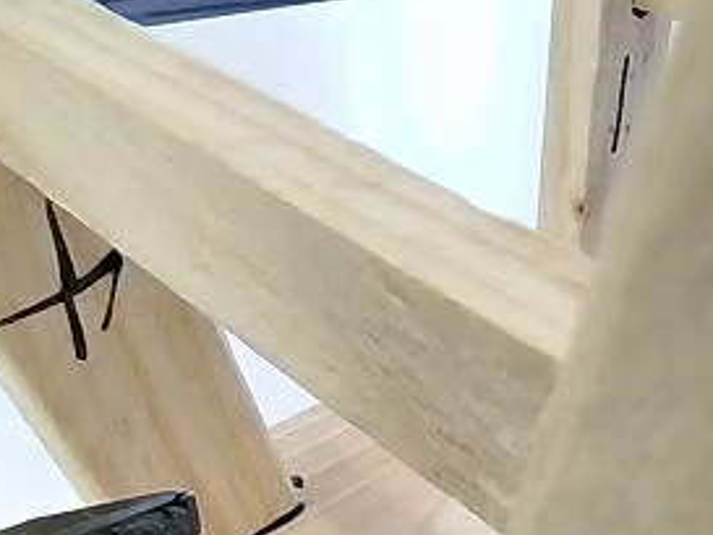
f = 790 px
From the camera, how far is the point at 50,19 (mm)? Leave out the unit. 102
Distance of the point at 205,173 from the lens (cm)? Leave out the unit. 8.9
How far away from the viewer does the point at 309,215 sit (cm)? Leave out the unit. 7.2
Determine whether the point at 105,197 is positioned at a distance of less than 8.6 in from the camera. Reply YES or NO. YES
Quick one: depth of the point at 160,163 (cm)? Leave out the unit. 9.2
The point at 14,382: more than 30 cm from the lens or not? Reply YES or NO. NO
